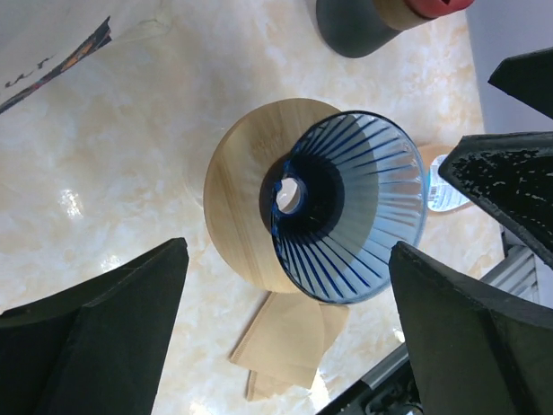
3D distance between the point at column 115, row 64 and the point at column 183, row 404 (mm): 327
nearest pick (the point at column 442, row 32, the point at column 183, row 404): point at column 183, row 404
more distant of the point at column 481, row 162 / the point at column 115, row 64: point at column 115, row 64
